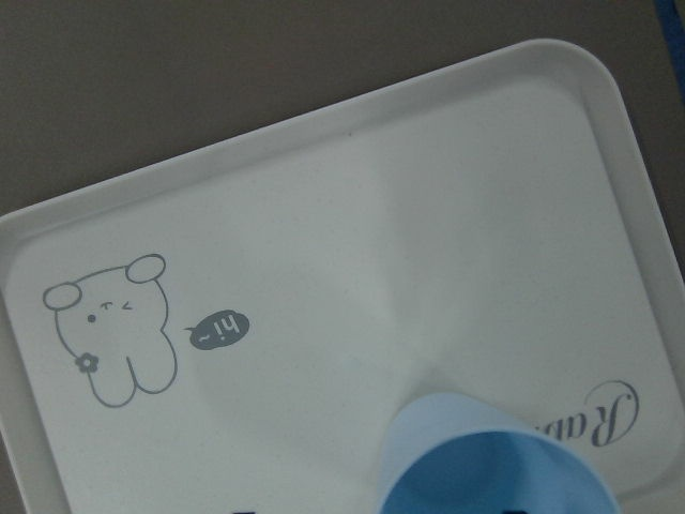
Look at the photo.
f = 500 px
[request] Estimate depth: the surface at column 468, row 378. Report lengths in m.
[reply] 0.232 meters
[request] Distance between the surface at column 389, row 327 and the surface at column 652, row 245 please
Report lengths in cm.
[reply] 12.6 centimeters
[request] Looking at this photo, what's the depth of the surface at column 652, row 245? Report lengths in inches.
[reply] 8.9 inches
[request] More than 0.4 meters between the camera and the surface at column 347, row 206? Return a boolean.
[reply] false
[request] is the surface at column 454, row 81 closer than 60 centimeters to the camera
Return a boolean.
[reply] true
